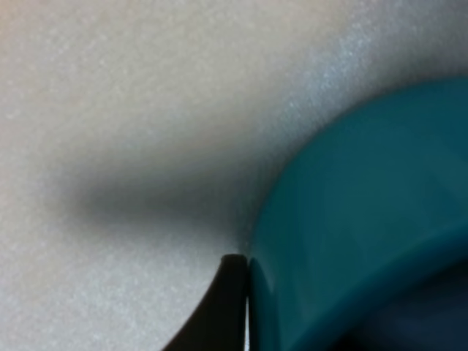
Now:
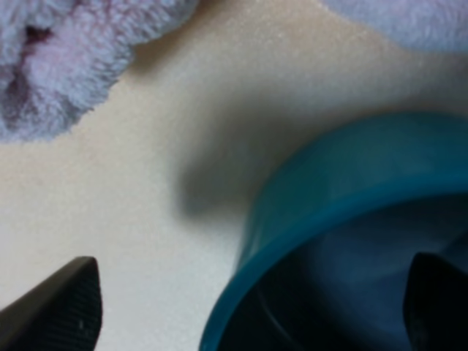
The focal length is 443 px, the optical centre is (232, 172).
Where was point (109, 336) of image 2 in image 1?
out of view
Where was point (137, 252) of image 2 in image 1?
out of view
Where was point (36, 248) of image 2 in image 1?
out of view
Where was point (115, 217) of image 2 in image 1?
out of view
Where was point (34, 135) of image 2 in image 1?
out of view
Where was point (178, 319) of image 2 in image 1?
out of view
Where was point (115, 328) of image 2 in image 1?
out of view
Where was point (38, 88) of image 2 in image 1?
out of view
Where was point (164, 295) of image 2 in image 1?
out of view
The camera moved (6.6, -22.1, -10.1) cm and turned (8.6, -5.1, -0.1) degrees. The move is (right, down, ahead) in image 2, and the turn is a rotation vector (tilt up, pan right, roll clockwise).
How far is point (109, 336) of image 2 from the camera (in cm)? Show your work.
Match in image 1: out of view, so can't triangulate
Estimated depth ≈ 16.7 cm
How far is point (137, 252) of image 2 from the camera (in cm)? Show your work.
Match in image 1: out of view, so can't triangulate
Estimated depth ≈ 15.2 cm
